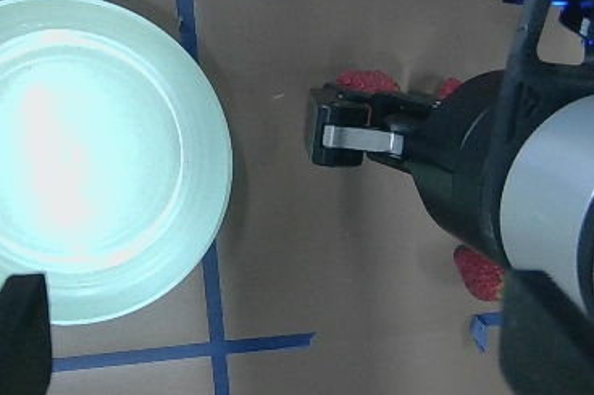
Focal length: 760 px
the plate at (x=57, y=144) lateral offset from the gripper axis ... Left 11.5 centimetres.
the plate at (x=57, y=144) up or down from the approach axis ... Down.
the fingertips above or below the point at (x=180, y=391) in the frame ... Above.
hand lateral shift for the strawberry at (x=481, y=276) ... Right 14.3 centimetres.
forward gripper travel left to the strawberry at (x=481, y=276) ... 28.8 centimetres.
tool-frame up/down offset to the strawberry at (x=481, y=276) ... Down 12.5 centimetres.
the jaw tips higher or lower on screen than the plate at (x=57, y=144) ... Lower.
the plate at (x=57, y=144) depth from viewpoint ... 45.1 centimetres.
